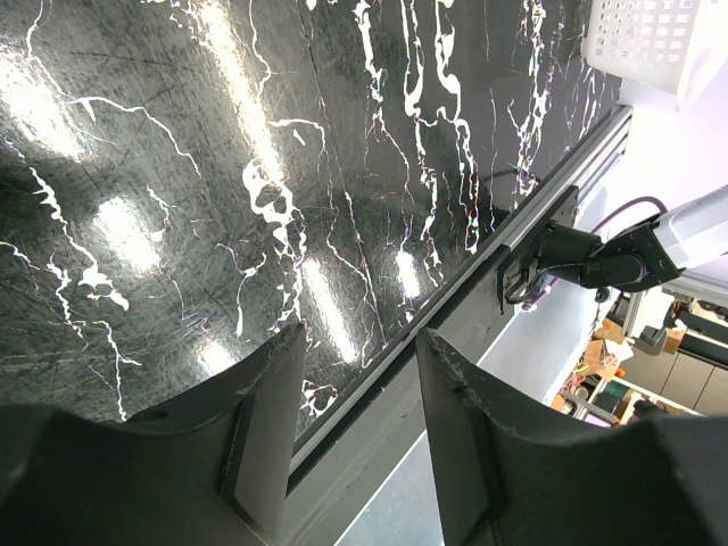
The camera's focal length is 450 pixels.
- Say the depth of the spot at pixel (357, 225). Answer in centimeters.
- 30 cm
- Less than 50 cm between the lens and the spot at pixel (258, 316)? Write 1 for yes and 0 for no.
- 1
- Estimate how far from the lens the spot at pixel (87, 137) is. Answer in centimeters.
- 17 cm
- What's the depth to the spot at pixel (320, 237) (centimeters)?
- 28 cm
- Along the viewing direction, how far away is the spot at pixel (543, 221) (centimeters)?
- 53 cm
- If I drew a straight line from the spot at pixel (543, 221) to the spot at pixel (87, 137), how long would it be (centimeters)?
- 49 cm
